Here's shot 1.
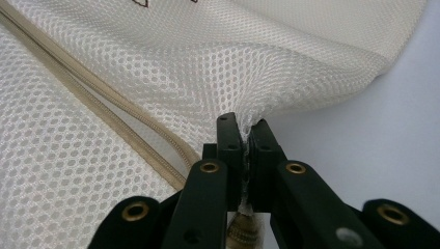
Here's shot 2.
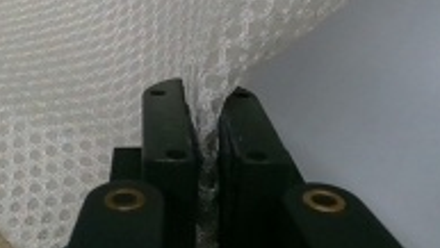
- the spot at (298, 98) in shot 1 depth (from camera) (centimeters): 12.1
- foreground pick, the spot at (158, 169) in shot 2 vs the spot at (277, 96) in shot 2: spot at (158, 169) in shot 2
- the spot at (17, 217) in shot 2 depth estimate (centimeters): 11.3
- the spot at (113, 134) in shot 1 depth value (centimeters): 13.8
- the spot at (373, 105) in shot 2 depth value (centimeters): 15.8
